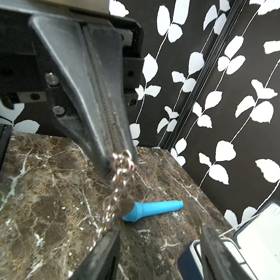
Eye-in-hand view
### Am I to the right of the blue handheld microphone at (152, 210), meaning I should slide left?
yes

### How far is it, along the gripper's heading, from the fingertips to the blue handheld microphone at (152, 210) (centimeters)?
about 26.5 cm

